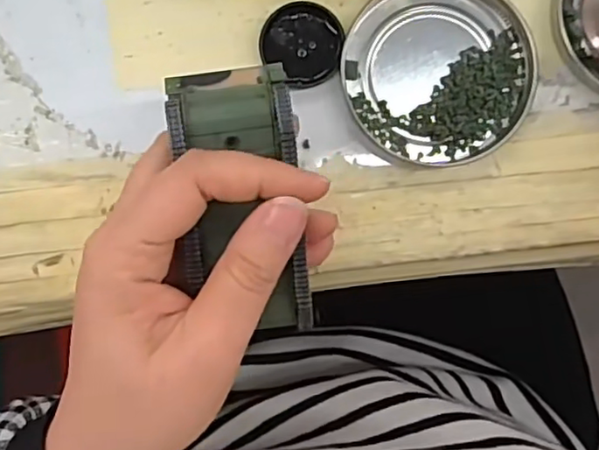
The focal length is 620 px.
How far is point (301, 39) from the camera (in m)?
0.26
